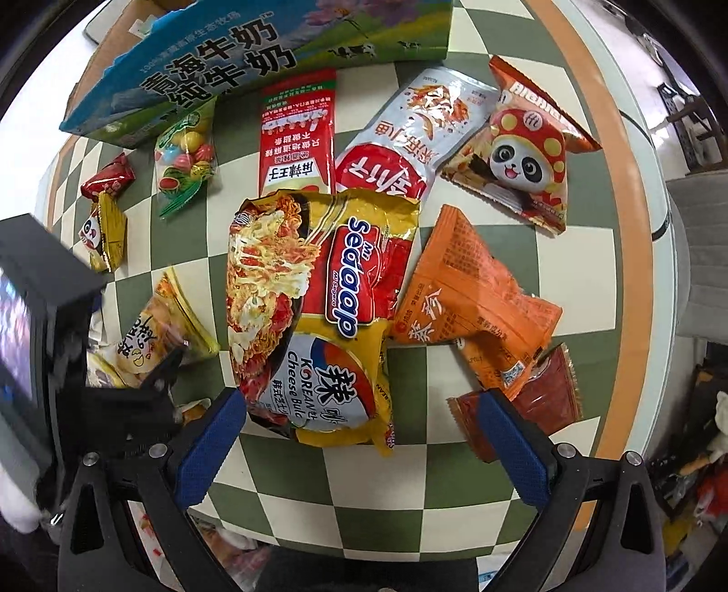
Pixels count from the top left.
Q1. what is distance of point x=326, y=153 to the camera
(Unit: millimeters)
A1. Around 174 millimeters.

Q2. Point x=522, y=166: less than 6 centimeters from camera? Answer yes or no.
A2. no

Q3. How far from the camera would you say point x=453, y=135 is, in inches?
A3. Maybe 6.1 inches.

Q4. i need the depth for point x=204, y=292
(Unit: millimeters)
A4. About 207 millimeters.

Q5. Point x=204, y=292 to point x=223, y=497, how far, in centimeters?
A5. Close to 22.8 centimeters.

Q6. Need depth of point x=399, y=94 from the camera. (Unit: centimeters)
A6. Maybe 15.9 centimeters.

